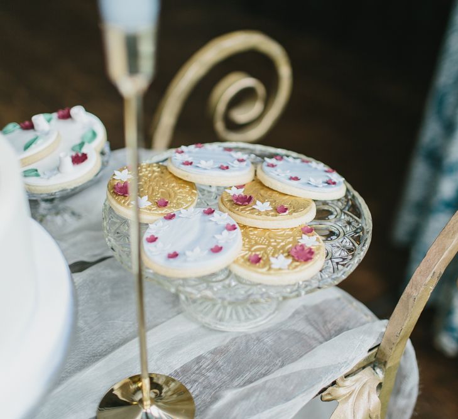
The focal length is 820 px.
### 60 in — is the gold curled metalwork closer than that to the camera? Answer yes or no.
yes

### 41 in — is the glass cake stand located at [239, 291] closer than that to the camera? Answer yes or no.
yes

### 10 in — is the cookie with blue icing located at [191, 243] closer than that to the camera? Answer yes or no.
no

### 63 in — is point [73, 224] closer than that to the camera? Answer yes or no.
yes

### 80 in — is point [440, 203] closer than that to the camera? Answer yes or no.
yes

### 12 in — is point [360, 312] closer than that to the camera? Answer yes or no.
no

